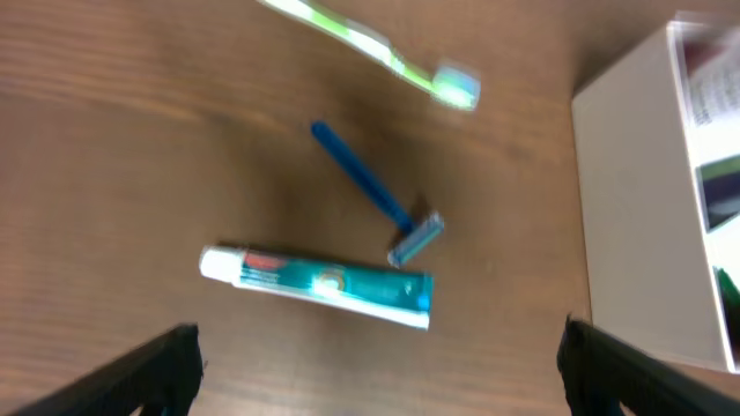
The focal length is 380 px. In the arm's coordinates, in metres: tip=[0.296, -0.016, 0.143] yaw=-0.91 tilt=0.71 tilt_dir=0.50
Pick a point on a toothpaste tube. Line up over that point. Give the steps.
Toothpaste tube: pixel (376, 292)
Where the gripper would land: (337, 316)
Offset right in the image ~ 0.024 m
Offset up in the image ~ 0.016 m
Image right, in the arm's axes = (cos(yaw), sin(yaw)) = (cos(-0.91), sin(-0.91)) = (0.614, -0.790)
Image up, in the arm's axes = (-sin(yaw), cos(yaw)) = (0.790, 0.614)
Move = offset right * image right + offset up * image up = 0.024 * (0.614, -0.790) + 0.016 * (0.790, 0.614) = (0.027, -0.009) m
Target = tip + move = (0.296, -0.016) + (0.027, -0.009) = (0.323, -0.025) m
Distance to move = sqrt(0.027**2 + (-0.009)**2) = 0.028 m
Lined up before moving (within 0.02 m)? 0.028 >= 0.02, so no
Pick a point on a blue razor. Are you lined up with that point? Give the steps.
Blue razor: pixel (420, 235)
Where the gripper would land: (337, 316)
Offset right in the image ~ 0.053 m
Offset up in the image ~ 0.054 m
Image right, in the arm's axes = (cos(yaw), sin(yaw)) = (cos(-0.91), sin(-0.91)) = (0.614, -0.790)
Image up, in the arm's axes = (-sin(yaw), cos(yaw)) = (0.790, 0.614)
Move = offset right * image right + offset up * image up = 0.053 * (0.614, -0.790) + 0.054 * (0.790, 0.614) = (0.075, -0.009) m
Target = tip + move = (0.296, -0.016) + (0.075, -0.009) = (0.371, -0.025) m
Distance to move = sqrt(0.075**2 + (-0.009)**2) = 0.076 m
Lined up (within 0.02 m)? 0.076 >= 0.02, so no
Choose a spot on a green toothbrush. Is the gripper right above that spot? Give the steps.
Green toothbrush: pixel (453, 86)
Where the gripper would land: (337, 316)
Offset right in the image ~ 0.083 m
Offset up in the image ~ 0.172 m
Image right, in the arm's axes = (cos(yaw), sin(yaw)) = (cos(-0.91), sin(-0.91)) = (0.614, -0.790)
Image up, in the arm's axes = (-sin(yaw), cos(yaw)) = (0.790, 0.614)
Move = offset right * image right + offset up * image up = 0.083 * (0.614, -0.790) + 0.172 * (0.790, 0.614) = (0.187, 0.040) m
Target = tip + move = (0.296, -0.016) + (0.187, 0.040) = (0.483, 0.024) m
Distance to move = sqrt(0.187**2 + 0.040**2) = 0.191 m
Lined up (within 0.02 m)? 0.191 >= 0.02, so no
